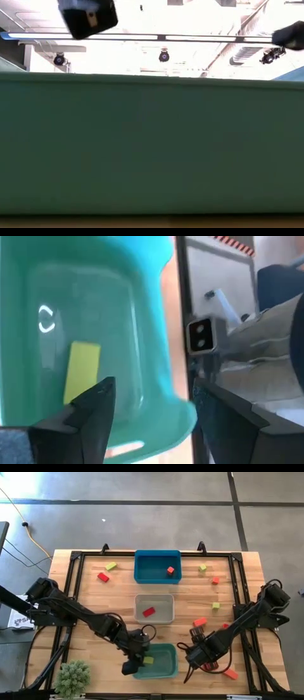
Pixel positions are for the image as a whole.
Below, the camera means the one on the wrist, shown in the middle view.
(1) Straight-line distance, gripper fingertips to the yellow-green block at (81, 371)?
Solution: I estimate 11.5 centimeters.
